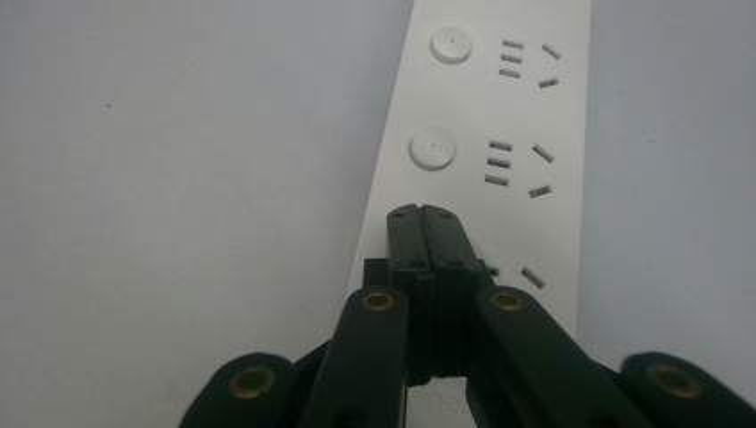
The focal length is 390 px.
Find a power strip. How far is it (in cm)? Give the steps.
Location: (484, 145)
Opposite edges: (386, 128), (582, 167)
Span in the image = sqrt((582 - 386)^2 + (167 - 128)^2) = 200 px
Physical span ≈ 6.4 cm
Depth = focal length * physical span / span in the image = 390 * 6.4 / 200 = 12.5 cm
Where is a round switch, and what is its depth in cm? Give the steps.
Location: (432, 145)
Opposite edges: (417, 133), (447, 163)
Span in the image = sqrt((447 - 417)^2 + (163 - 133)^2) = 42 px
Physical span ≈ 1.4 cm
Depth = focal length * physical span / span in the image = 390 * 1.4 / 42 = 13.0 cm
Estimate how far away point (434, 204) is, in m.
0.12
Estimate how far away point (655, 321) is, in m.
0.14
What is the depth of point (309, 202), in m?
0.15
